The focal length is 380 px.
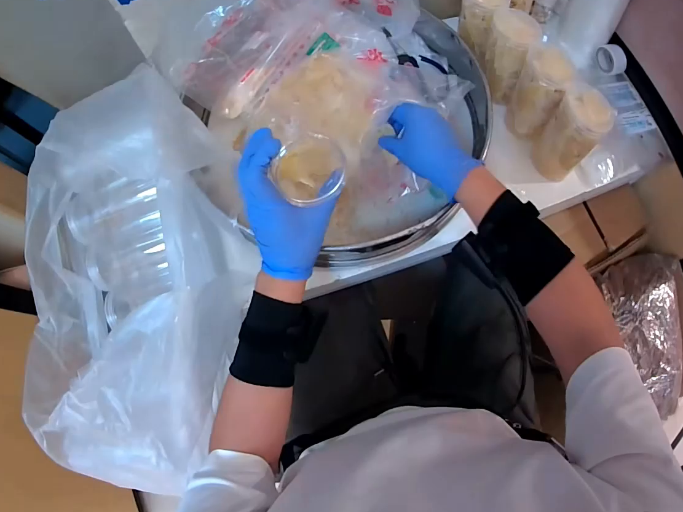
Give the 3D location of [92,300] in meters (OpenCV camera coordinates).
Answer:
(-0.343, 0.065, 0.439)

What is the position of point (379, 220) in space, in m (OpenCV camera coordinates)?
(0.053, -0.049, 0.517)

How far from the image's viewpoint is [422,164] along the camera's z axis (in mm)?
415

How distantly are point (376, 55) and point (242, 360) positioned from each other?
50.6 cm

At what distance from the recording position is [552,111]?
1.449ft

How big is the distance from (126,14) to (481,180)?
72.3cm

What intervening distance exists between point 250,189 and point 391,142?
202 millimetres

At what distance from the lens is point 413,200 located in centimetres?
52.1

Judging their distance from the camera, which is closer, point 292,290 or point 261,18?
point 292,290

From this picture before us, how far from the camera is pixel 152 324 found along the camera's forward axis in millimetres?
324

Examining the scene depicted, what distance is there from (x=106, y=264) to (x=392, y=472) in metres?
0.463

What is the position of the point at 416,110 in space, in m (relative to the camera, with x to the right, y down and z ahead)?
(0.096, -0.174, 0.428)

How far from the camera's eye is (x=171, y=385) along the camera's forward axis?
0.337 metres

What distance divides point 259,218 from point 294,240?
41 mm

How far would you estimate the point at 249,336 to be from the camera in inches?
15.32

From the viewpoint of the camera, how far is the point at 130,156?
0.358 metres

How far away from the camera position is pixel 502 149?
0.524 meters

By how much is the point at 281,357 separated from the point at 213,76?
435 mm

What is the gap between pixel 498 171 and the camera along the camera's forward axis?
520 mm
